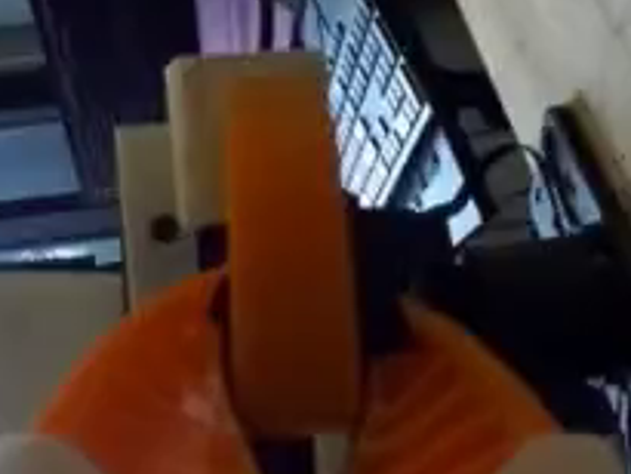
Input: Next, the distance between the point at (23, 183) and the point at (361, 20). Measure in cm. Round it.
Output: 252
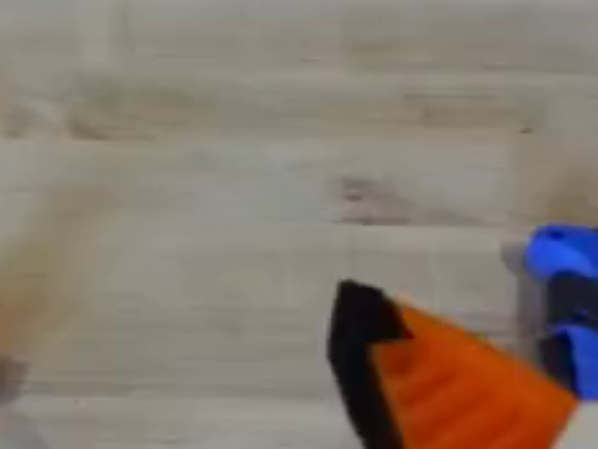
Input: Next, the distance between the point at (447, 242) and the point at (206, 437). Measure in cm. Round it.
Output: 16
